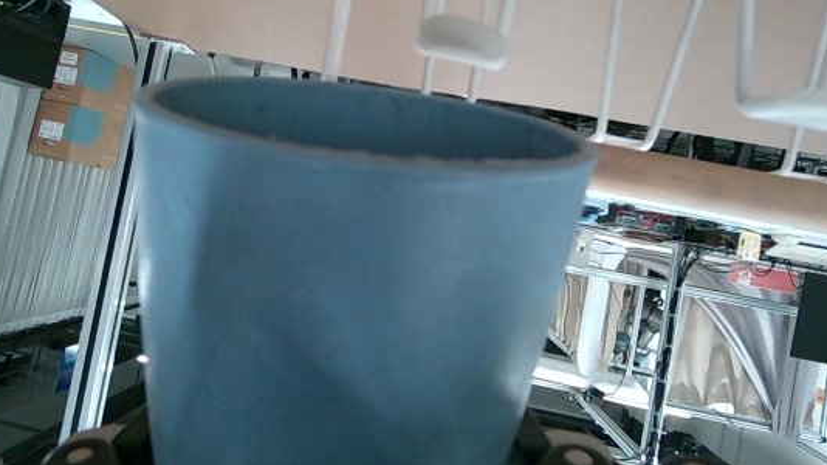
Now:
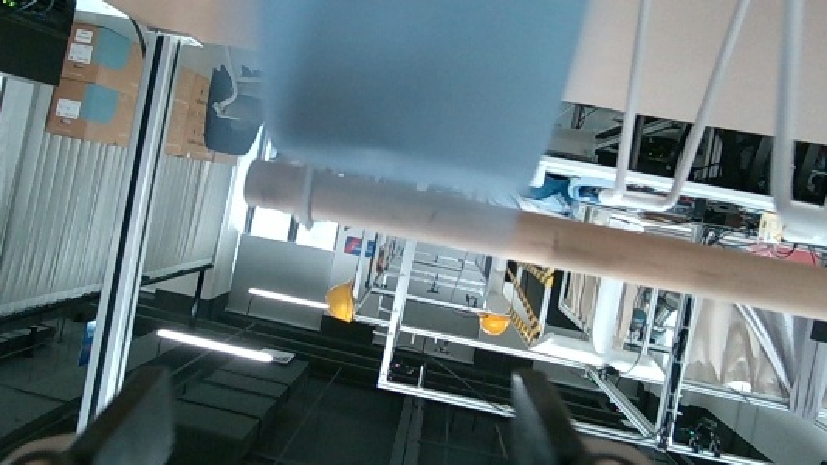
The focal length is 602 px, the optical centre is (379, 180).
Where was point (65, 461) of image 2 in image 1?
on the gripper
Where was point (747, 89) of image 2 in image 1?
[720, 90]
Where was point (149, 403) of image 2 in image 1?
on the gripper
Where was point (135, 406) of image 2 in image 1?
on the gripper
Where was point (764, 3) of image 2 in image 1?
out of view
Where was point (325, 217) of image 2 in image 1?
hidden
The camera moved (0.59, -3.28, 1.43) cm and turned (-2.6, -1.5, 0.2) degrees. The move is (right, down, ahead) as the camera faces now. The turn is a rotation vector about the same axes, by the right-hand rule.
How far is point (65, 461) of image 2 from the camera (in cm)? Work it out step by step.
In image 1: it moves with the camera, so can't triangulate
Depth ~ 10.8 cm
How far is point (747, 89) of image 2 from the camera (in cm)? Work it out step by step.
In image 1: (720, 90)
Lens distortion: small
Corrected for the turn = (720, 90) rotated by (2.6, 1.5, -0.2) degrees = (744, 59)
Disparity in y = 59 - 89 = -30 px
Pixels from centre = 59 - 180 = -121 px
Depth = (focal length * move down - pixels from centre * move ahead) / disparity = (602 * (-3.28) - (-121) * 1.43) / (-30) = (-1974.56 - (-173.03)) / (-30) = -1801.53 / (-30) = 60.1 cm
